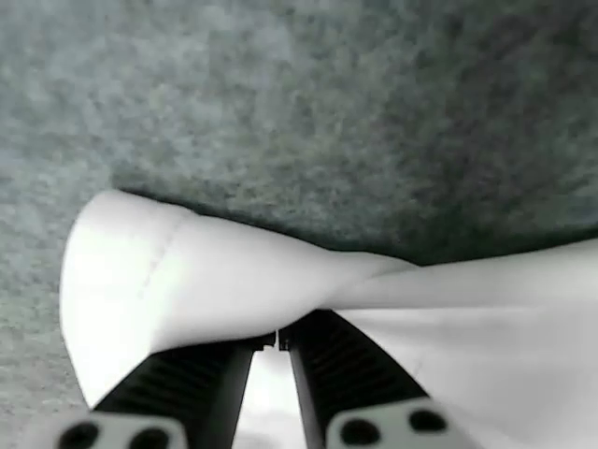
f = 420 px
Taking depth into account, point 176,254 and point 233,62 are 45 mm apart.
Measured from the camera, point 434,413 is 76 mm away.
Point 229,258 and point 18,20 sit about 58 mm from each other.
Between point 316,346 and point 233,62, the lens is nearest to point 233,62.
